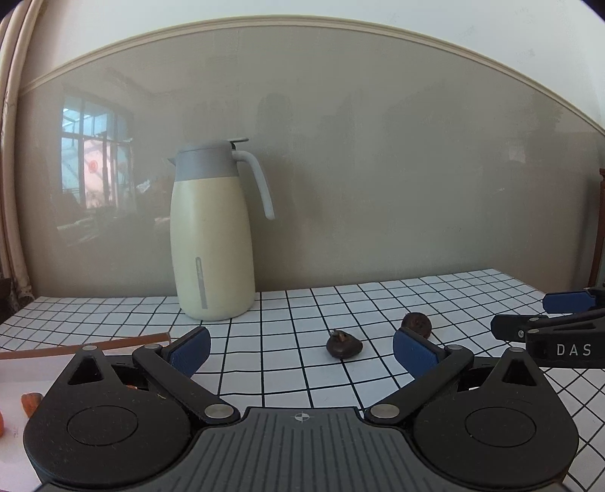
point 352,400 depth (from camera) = 0.26 metres
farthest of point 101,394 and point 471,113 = point 471,113
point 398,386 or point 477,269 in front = point 398,386
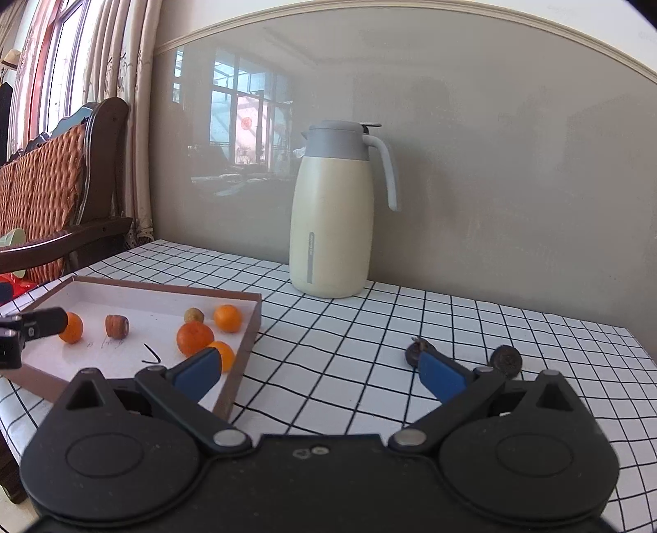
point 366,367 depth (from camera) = 0.33 metres
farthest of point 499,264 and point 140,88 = point 140,88
